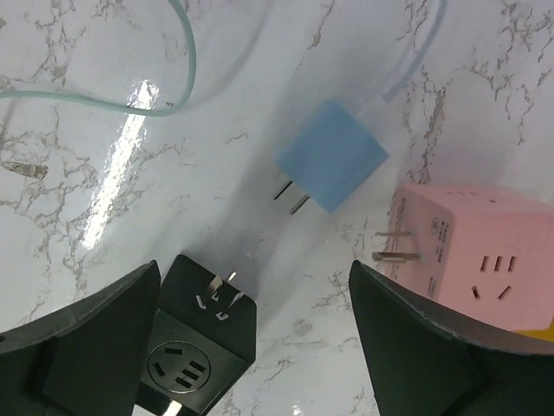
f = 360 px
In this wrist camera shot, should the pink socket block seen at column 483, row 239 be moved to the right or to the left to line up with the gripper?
left
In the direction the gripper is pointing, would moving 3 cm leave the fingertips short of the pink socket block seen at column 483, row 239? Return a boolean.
False
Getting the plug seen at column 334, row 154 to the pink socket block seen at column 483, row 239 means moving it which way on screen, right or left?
right
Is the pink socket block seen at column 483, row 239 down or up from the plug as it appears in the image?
down
